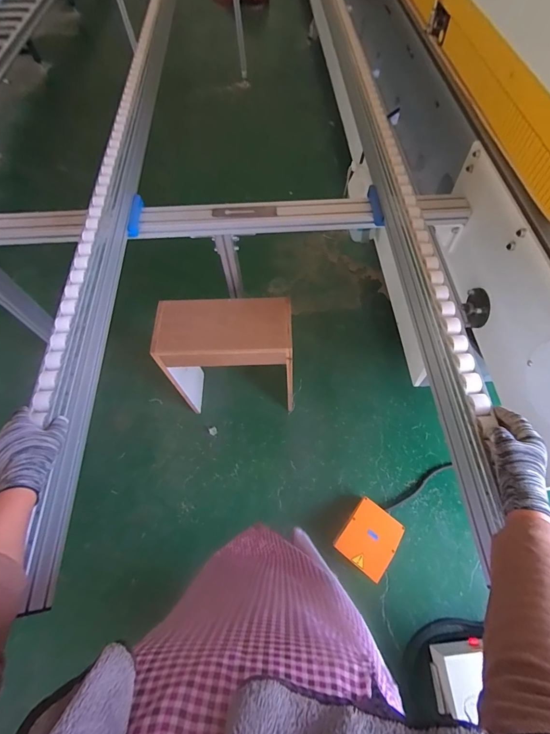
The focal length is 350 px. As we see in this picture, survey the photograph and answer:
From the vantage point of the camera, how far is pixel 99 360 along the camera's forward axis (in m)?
0.748

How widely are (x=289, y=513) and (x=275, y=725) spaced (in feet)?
3.913

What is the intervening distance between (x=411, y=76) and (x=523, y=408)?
1.370 metres

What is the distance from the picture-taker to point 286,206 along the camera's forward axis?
976mm

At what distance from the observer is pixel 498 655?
32.7cm

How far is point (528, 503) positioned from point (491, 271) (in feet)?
2.228

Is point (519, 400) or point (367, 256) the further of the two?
point (367, 256)

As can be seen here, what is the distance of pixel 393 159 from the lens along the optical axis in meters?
0.862

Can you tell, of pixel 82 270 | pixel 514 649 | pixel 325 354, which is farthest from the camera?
pixel 325 354

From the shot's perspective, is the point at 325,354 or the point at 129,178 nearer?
the point at 129,178

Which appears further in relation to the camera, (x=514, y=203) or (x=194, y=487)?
(x=194, y=487)

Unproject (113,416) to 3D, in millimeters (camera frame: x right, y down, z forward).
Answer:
(-705, 218, 1553)

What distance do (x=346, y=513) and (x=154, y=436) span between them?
35.24 inches

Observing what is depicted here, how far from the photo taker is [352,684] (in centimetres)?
26.0

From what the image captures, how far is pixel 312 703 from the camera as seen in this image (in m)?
0.231

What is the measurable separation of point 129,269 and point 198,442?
0.818 m

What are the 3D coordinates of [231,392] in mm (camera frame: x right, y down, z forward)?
(-187, 113, 1513)

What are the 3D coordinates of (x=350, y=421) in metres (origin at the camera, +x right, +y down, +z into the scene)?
(0.329, 0.237, 1.484)

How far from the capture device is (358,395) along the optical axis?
154.8cm

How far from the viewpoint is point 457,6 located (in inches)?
40.51

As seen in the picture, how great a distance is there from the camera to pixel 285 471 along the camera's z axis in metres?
1.427

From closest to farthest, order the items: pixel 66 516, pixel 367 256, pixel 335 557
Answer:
pixel 66 516 → pixel 335 557 → pixel 367 256

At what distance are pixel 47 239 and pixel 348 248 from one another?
1463 millimetres
